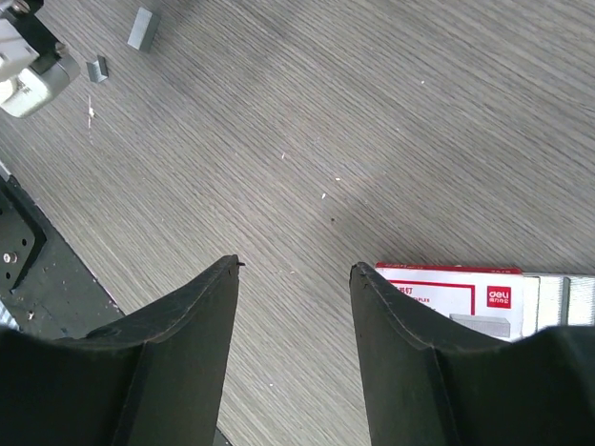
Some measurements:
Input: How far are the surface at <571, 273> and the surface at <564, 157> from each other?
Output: 0.053 metres
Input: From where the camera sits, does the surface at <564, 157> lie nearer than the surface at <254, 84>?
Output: yes
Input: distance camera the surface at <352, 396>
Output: 0.216 metres
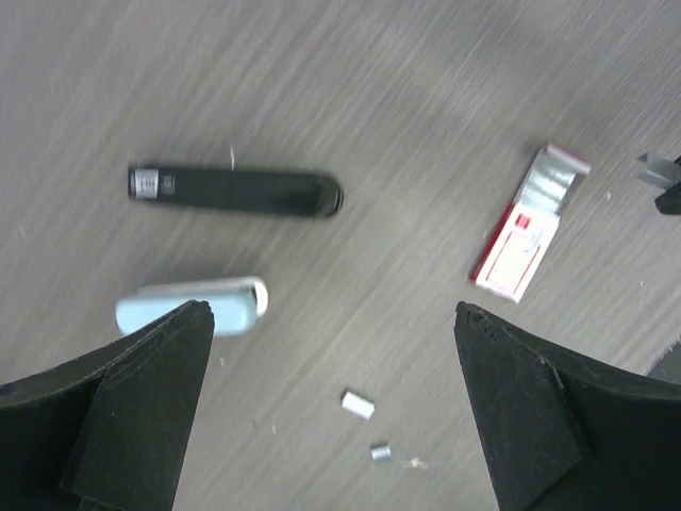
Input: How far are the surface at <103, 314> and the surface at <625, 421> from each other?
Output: 0.362 metres
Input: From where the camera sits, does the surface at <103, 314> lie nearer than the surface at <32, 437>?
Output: no
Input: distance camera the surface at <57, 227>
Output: 0.324 metres
